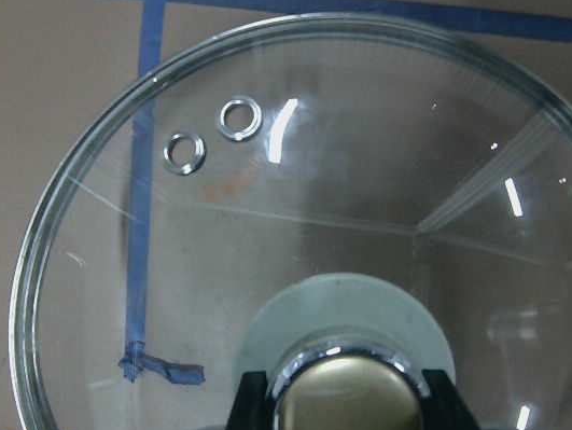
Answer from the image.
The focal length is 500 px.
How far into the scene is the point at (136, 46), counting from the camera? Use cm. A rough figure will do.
About 23 centimeters
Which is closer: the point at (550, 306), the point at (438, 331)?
The point at (438, 331)
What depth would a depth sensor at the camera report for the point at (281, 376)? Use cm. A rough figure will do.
About 13 centimeters
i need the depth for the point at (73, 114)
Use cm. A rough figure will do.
About 24 centimeters
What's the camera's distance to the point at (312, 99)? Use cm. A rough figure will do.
About 19 centimeters
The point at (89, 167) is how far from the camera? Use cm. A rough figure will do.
About 18 centimeters
